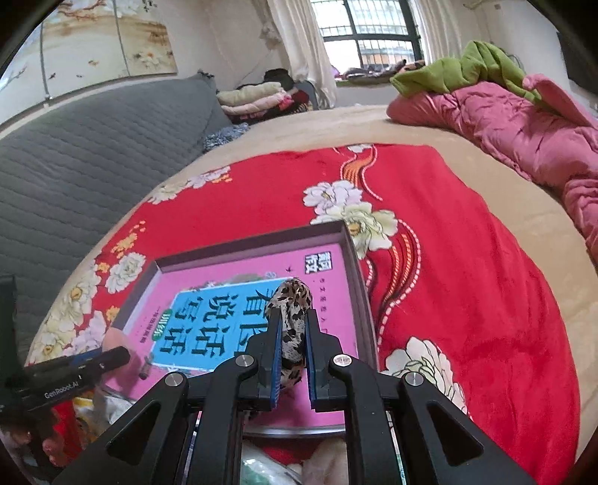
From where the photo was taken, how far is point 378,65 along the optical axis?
2.09m

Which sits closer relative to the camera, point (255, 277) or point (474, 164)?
point (255, 277)

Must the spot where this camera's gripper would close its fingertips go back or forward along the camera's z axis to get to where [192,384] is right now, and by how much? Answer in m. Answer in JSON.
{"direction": "back", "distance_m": 0.064}

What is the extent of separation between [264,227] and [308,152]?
0.29 meters

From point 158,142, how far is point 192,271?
919mm

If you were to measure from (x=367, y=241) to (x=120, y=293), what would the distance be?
39.9 centimetres

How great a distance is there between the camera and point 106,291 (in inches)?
12.58

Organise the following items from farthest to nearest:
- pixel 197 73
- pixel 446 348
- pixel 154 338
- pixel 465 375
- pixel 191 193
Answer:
pixel 197 73, pixel 191 193, pixel 154 338, pixel 446 348, pixel 465 375

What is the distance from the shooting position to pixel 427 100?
2.019 ft

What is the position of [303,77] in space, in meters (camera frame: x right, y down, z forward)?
(0.091, -1.905, 1.919)

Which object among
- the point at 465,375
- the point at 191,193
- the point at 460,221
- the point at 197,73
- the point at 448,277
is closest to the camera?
the point at 465,375

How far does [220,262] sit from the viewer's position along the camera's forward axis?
31.3 centimetres

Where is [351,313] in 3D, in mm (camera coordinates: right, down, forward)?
(50, 52, 198)

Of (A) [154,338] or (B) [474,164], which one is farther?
(B) [474,164]

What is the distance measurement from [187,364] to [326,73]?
265.3 centimetres

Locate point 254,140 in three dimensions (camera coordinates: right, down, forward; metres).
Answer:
(-0.186, -0.531, 0.960)

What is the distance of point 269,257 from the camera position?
295 mm

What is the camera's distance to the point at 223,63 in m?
1.75

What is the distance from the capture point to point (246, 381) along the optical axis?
0.225ft

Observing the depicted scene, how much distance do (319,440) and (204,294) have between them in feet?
0.71

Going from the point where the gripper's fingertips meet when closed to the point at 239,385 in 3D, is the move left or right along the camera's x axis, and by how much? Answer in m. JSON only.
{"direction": "left", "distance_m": 0.019}

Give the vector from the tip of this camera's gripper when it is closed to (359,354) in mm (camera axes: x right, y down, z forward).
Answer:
(48, 40, 32)

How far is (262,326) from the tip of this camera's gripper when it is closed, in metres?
0.10

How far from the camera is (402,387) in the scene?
0.198ft

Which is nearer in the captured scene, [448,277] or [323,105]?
[448,277]

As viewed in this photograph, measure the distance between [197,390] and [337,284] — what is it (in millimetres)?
184

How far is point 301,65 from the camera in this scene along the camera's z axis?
1.84m
